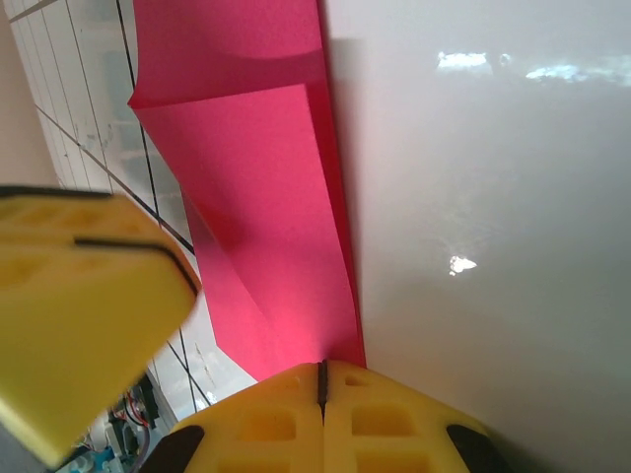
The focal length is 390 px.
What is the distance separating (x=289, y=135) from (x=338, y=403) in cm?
5.3

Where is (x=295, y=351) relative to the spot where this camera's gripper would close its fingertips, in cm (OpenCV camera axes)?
(-0.8, -0.3, 1.6)

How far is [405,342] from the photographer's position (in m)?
0.073

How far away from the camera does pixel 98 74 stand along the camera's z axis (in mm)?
202

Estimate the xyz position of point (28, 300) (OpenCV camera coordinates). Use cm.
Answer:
(-4.7, 1.0, 6.3)

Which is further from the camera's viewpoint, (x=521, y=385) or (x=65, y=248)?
(x=65, y=248)

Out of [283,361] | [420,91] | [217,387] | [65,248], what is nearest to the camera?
[420,91]

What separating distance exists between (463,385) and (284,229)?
5.0 cm

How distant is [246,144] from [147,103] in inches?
2.31

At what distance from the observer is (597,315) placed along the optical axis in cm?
4.5

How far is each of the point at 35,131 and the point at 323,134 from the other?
660 millimetres

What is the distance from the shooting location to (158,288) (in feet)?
0.246

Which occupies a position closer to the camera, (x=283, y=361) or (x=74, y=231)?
(x=74, y=231)

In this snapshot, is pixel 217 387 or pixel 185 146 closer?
pixel 185 146

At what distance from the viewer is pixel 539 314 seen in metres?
0.050

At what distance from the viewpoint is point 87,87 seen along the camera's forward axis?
0.233 m

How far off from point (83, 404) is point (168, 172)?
105 millimetres

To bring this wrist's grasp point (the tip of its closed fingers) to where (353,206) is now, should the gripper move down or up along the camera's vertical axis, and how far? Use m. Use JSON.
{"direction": "up", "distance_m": 0.041}

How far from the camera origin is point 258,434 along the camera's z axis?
0.073 meters

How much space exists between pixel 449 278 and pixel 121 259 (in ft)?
0.194

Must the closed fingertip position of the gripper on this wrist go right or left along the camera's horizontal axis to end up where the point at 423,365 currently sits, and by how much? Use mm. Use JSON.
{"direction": "right", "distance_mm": 18}

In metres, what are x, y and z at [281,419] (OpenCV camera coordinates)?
(-0.006, 0.033, 0.071)

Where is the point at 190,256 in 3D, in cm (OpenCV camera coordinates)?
(-5.2, 0.7, 16.1)

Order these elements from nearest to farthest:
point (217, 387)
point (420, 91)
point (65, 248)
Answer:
1. point (420, 91)
2. point (65, 248)
3. point (217, 387)

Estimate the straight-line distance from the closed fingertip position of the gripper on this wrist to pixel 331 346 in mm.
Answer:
9

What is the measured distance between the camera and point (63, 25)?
23.6 cm

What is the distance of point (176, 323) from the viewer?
0.078 metres
